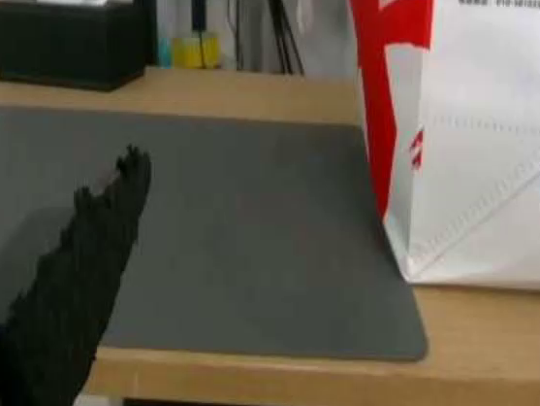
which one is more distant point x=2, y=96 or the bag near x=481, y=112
Point x=2, y=96 is the more distant one.
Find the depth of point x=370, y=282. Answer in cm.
That's 36.4cm.
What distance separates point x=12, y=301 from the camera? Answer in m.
0.079m, roughly.
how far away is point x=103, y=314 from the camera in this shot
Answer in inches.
I'd say 4.1in.
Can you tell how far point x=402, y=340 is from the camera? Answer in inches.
Approximately 12.4in.
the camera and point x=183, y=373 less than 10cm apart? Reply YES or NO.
NO
